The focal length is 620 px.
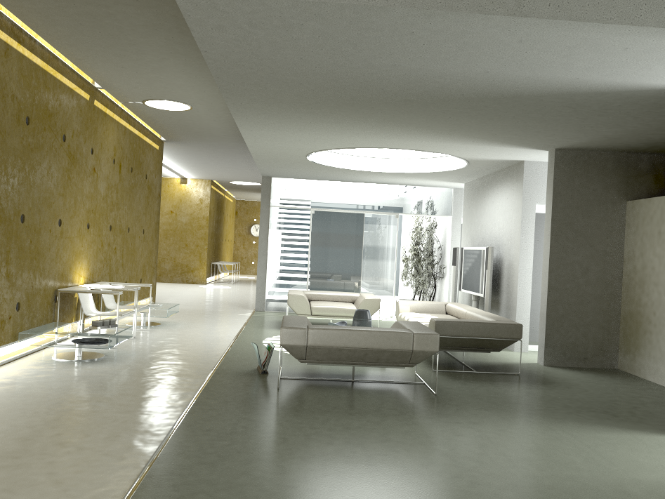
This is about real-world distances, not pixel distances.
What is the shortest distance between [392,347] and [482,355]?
2969mm

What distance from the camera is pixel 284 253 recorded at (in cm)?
1253

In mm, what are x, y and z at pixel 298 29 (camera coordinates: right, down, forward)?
(-220, -1412, 3994)

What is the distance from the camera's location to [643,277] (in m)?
7.29

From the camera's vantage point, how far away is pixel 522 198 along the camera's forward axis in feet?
28.7

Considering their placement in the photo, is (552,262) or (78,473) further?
(552,262)

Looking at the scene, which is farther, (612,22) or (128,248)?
(128,248)

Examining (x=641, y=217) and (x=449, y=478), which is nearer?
(x=449, y=478)

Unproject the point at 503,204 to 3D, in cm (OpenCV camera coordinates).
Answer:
(262, -69, 956)

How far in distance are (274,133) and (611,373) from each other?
5019mm

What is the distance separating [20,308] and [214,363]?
2060 mm

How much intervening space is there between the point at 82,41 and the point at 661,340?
274 inches

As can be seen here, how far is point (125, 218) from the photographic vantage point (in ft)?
33.2

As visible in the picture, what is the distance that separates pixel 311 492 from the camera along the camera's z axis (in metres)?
3.32

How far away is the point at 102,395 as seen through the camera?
5139 mm

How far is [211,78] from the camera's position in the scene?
7560mm

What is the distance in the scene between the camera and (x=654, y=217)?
7.14m

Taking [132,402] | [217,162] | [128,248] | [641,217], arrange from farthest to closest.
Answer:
[217,162]
[128,248]
[641,217]
[132,402]

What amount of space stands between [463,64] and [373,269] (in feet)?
27.1

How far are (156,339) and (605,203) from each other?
601 centimetres

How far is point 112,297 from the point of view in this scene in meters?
8.76

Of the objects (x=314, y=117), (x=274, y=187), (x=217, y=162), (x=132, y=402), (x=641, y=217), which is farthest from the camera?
(x=217, y=162)

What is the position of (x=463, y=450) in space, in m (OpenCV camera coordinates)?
(0.88, 1.35, 4.18)
